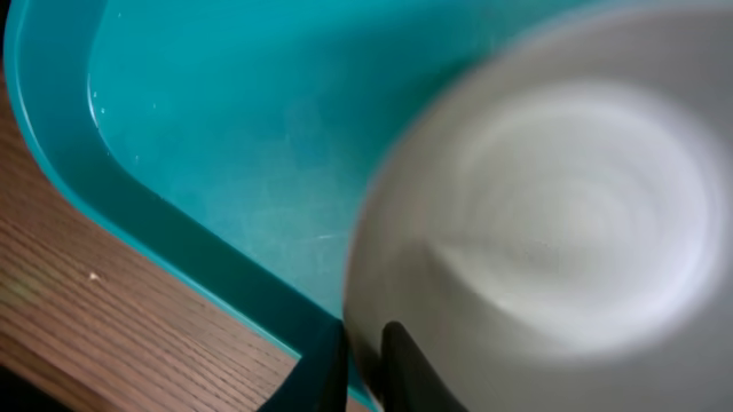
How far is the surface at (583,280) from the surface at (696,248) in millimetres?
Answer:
32
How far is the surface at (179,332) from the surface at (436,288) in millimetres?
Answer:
115
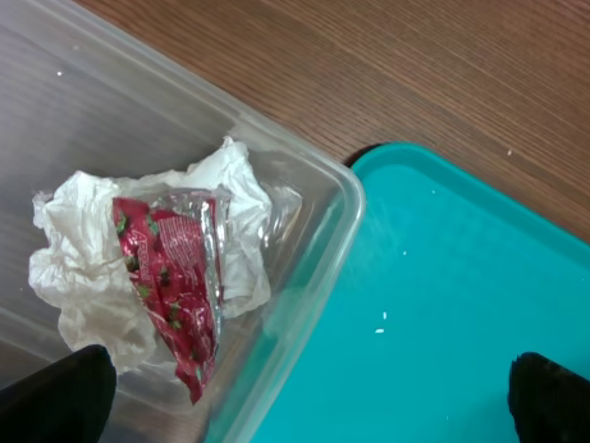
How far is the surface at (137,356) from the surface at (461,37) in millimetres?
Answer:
336
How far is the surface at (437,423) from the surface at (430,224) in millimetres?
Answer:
161
